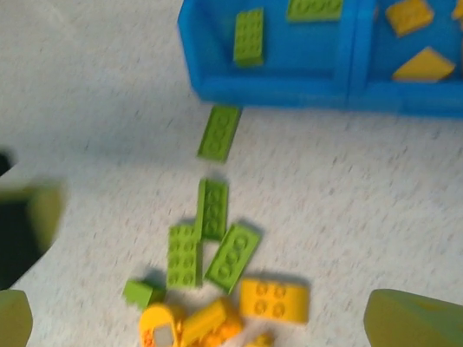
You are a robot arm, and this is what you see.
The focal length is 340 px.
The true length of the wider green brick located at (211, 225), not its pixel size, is 6.1 cm.
